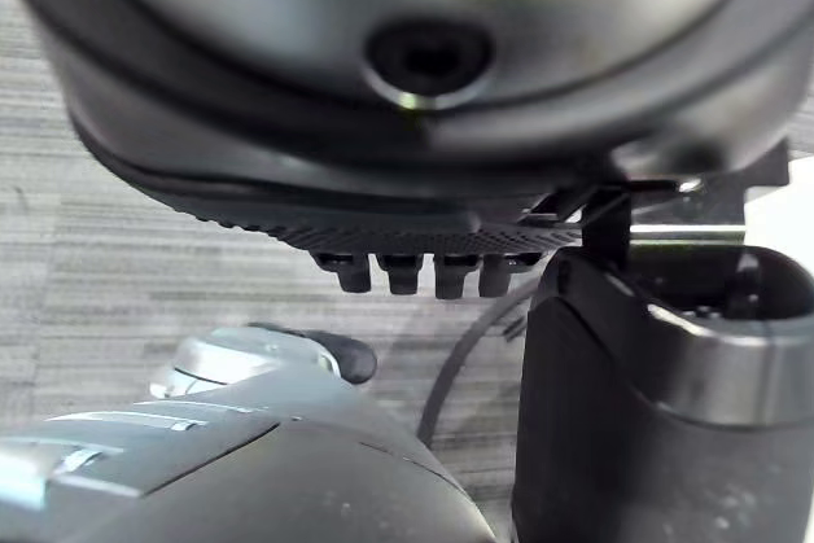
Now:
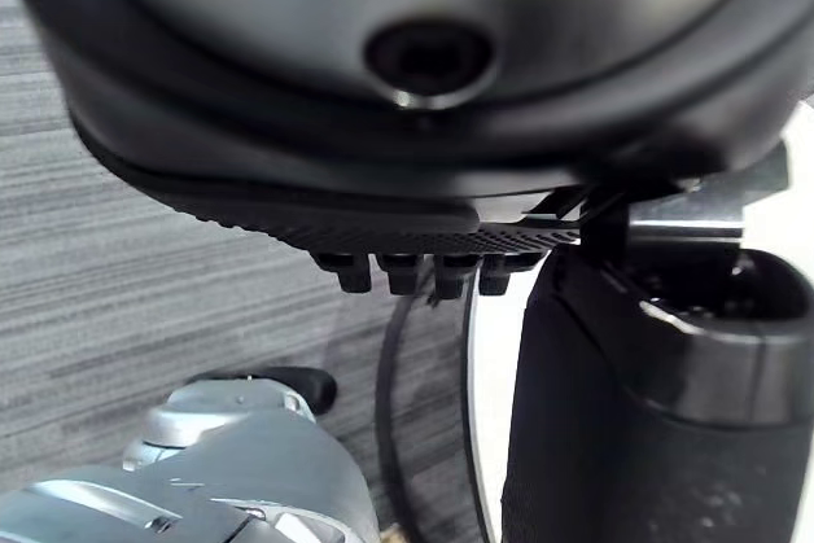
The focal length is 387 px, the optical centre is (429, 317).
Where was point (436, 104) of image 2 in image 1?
moved
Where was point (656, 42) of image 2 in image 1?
on the gripper
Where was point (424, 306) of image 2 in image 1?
[499, 336]
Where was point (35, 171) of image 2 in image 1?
hidden
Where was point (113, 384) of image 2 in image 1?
[193, 322]
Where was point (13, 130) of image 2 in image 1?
hidden
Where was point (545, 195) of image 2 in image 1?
on the gripper
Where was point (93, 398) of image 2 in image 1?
[173, 329]
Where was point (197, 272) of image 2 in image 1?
hidden
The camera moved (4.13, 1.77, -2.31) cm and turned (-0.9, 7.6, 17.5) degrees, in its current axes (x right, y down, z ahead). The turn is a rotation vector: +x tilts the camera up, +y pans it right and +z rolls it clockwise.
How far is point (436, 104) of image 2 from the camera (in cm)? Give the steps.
Match in image 1: it moved, so can't triangulate
Estimated depth ≈ 4.3 cm
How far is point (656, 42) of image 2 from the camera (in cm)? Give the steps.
Match in image 1: it moves with the camera, so can't triangulate
Estimated depth ≈ 3.6 cm
